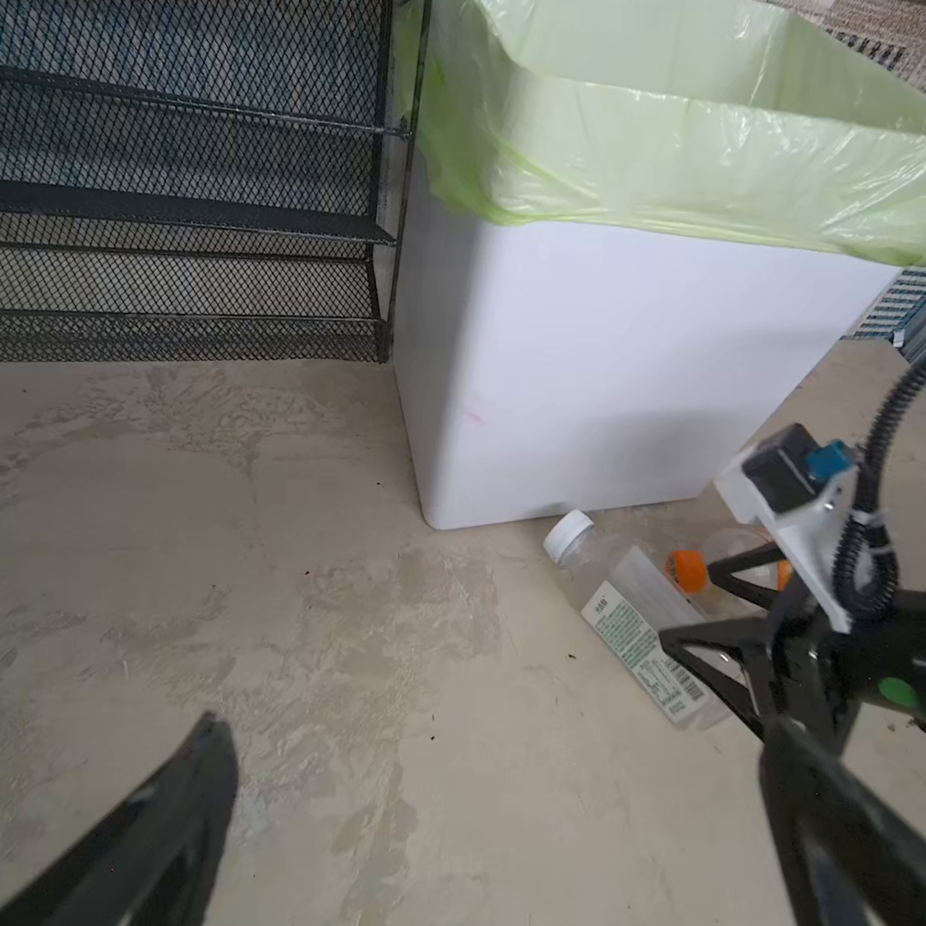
Q: From the camera's view, is my hand to the left of the bin at column 679, row 186? Answer in JSON.
A: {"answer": true}
Q: So to get the bottle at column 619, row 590 to the bin at column 679, row 186, are we moving it closer to the camera or farther from the camera? Answer in JSON.
A: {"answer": "closer"}
Q: left or right: gripper position relative to the bottle in the image? Answer in JSON.
A: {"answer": "left"}
Q: To bring the bin at column 679, row 186 over to the bottle, does the robot need to move it down or up in the image? Answer in JSON.
A: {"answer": "down"}
